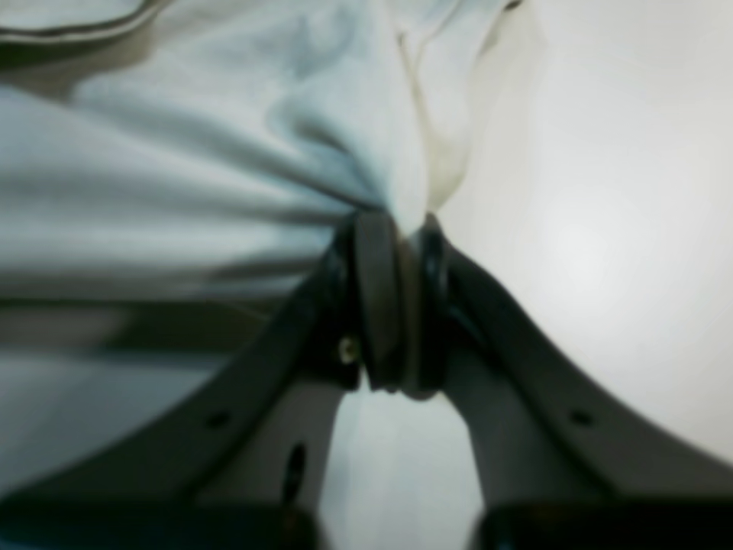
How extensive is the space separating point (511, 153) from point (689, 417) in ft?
0.490

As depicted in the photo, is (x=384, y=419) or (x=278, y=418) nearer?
(x=278, y=418)

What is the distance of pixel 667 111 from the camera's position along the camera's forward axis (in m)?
0.192

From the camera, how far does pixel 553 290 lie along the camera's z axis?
184mm

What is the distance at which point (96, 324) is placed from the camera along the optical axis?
157 millimetres

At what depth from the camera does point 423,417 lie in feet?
0.575

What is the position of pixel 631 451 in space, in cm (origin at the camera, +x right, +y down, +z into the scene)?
(3.3, 2.2, 4.9)

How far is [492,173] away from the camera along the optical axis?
18.7 centimetres

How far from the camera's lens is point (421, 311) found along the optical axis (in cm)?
9.8

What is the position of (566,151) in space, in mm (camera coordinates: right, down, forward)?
(94, -58, 189)

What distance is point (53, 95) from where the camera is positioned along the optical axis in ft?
0.476

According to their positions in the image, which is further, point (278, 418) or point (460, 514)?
point (460, 514)

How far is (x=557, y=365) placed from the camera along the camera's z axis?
6.6 centimetres

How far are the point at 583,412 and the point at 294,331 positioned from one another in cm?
5.0

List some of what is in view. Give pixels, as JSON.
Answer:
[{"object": "collar", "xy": [50, 24]}]

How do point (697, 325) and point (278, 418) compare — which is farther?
point (697, 325)
